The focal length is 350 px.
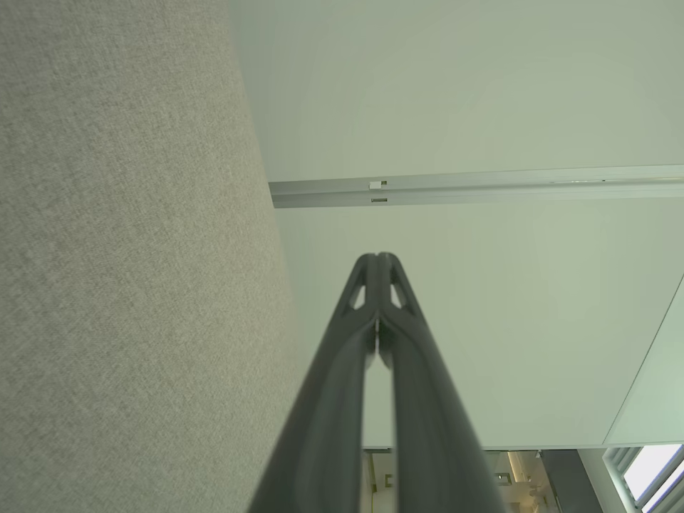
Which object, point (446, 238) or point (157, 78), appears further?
point (446, 238)

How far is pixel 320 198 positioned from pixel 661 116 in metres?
0.63

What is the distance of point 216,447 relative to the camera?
0.26 meters

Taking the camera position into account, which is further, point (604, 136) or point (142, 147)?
point (604, 136)

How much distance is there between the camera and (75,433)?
0.506 ft

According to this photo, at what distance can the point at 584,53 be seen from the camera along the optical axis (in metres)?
0.50

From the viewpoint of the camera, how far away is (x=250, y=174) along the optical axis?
1.157ft

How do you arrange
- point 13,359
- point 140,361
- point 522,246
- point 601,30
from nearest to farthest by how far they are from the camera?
1. point 13,359
2. point 140,361
3. point 601,30
4. point 522,246

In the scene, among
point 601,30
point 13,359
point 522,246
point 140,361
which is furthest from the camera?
point 522,246

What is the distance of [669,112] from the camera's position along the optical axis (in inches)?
20.81

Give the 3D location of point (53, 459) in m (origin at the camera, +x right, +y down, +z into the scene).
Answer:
(-0.116, 0.082, 0.144)

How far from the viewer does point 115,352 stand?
0.18 m

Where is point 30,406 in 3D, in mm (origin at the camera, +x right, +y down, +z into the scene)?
(-118, 57, 136)

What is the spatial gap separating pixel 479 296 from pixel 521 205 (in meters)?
0.23

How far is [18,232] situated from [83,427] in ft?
0.29

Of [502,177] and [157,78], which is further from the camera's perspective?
[502,177]

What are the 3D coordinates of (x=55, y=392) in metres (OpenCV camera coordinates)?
(-0.116, 0.055, 0.146)

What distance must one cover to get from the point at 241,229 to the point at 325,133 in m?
0.40

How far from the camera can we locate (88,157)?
0.529ft

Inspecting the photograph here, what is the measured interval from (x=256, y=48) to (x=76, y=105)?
528 mm

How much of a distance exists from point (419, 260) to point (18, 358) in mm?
698

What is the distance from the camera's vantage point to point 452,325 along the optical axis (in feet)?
2.75

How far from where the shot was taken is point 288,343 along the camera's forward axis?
0.45 meters
